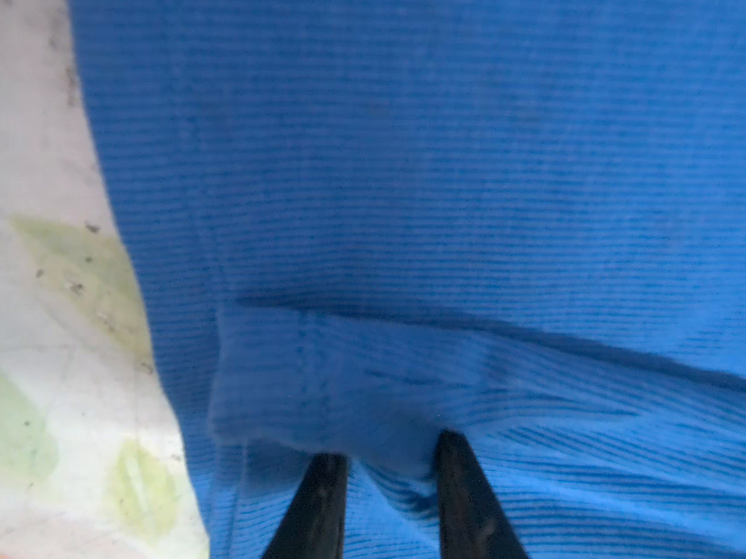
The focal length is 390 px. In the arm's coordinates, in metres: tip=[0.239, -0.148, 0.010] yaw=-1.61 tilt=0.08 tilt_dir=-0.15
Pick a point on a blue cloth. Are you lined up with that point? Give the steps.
Blue cloth: pixel (532, 164)
Spot straight below the gripper: (391, 451)
Gap right in the image ≈ 0.025 m
Gap up in the image ≈ 0.067 m
Image right, in the arm's axes = (cos(yaw), sin(yaw)) = (cos(-1.61), sin(-1.61)) = (-0.039, -0.999)
Image up, in the arm's axes = (-sin(yaw), cos(yaw)) = (0.999, -0.039)
Move = gap right × image right + gap up × image up = 0.025 × (-0.039, -0.999) + 0.067 × (0.999, -0.039) = (0.066, -0.028) m
Target = tip + move = (0.239, -0.148) + (0.066, -0.028) = (0.305, -0.176) m
Length of the move = √(0.066² + (-0.028)²) = 0.072 m
Lined up (within 0.02 m)? 0.072 ≥ 0.02, so no
